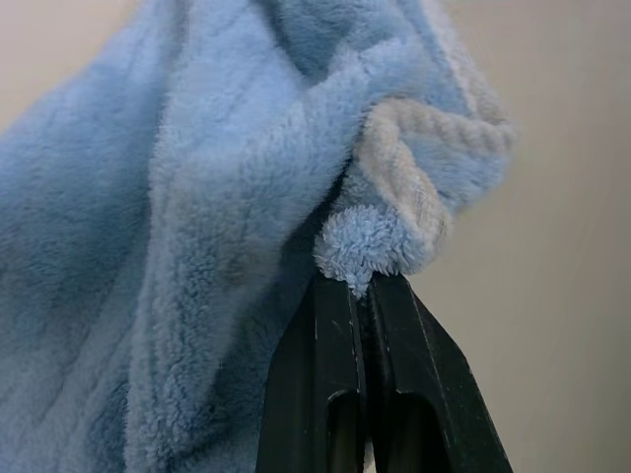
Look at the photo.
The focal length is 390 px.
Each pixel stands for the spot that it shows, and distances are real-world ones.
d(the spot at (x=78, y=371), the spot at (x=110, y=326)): 1.1 cm
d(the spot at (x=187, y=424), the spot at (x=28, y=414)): 4.2 cm
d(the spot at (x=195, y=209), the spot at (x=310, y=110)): 2.9 cm
